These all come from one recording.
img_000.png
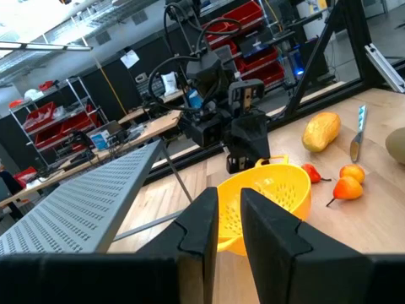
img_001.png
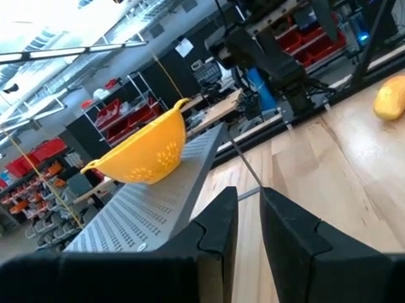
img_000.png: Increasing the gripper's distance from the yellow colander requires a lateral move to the left.
